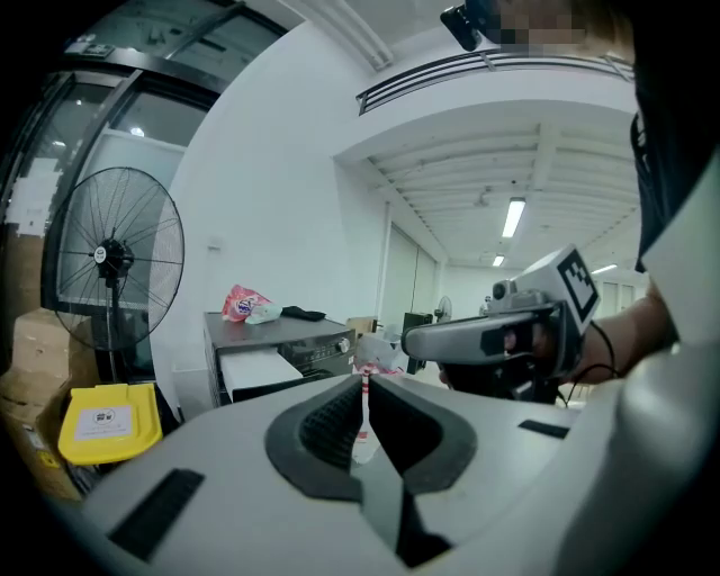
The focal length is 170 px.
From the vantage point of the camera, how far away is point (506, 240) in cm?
303.4

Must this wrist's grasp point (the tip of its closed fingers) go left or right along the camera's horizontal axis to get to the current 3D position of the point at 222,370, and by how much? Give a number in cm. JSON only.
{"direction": "left", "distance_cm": 39.1}

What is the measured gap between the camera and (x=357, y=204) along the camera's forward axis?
6.311 feet

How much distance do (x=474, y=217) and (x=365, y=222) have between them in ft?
6.963

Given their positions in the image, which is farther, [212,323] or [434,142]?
[434,142]

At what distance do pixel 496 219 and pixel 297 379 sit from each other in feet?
11.886

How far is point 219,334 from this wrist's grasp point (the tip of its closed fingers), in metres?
0.593

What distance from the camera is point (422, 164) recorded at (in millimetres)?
1757

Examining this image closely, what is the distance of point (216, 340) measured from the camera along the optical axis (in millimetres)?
404

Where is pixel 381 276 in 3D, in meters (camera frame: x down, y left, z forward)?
(-0.191, -0.284, 2.444)

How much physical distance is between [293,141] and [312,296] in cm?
144.3

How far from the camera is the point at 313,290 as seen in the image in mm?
1560

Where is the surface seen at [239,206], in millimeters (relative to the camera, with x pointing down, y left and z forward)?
(-577, 855, 958)

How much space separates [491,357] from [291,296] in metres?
1.462

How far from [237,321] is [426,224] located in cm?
367.5

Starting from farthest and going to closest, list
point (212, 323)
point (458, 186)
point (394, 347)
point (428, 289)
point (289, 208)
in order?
1. point (428, 289)
2. point (458, 186)
3. point (394, 347)
4. point (289, 208)
5. point (212, 323)

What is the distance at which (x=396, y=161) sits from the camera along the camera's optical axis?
1822 mm

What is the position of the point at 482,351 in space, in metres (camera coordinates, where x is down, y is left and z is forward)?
(0.045, -0.087, 0.104)

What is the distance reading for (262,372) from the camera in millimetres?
371

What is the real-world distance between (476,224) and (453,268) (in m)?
1.949

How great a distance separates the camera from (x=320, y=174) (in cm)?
144.8

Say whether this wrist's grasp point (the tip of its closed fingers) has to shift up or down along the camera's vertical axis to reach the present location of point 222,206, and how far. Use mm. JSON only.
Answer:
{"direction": "up", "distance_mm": 604}

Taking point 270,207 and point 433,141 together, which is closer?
point 270,207

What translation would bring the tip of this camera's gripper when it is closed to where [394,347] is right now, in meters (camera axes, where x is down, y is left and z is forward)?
(0.568, -0.334, 1.640)

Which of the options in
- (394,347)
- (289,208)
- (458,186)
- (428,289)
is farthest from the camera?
(428,289)

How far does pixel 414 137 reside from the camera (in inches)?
46.71
